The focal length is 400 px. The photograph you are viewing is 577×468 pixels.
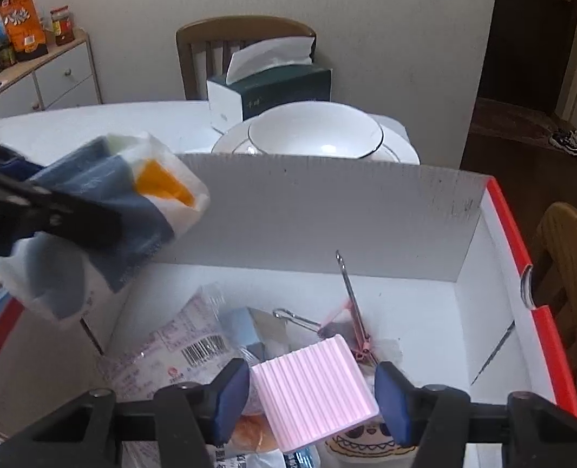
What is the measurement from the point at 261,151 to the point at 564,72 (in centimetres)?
301.2

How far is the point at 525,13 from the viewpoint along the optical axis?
82.08 inches

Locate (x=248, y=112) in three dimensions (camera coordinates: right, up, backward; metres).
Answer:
(-0.050, 0.148, -0.473)

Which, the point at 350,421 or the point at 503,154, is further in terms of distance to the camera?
the point at 503,154

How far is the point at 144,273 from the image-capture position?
338 millimetres

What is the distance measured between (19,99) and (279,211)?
1051mm

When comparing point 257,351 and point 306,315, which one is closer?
point 257,351

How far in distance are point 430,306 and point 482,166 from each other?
1914 mm

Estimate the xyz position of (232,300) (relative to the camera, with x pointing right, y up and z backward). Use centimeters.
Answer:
(-4.5, -5.2, -31.5)

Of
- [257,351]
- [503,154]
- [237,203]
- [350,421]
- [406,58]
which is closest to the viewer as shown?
[350,421]

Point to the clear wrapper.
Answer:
(193, 348)

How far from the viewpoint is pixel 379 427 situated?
0.20m

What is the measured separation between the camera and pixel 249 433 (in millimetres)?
214

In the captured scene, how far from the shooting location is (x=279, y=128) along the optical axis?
37.4 cm

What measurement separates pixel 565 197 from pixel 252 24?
1736mm

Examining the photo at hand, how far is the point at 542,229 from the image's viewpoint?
0.43 meters

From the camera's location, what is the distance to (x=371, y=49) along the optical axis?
1.11 meters

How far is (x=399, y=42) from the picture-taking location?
1080 millimetres
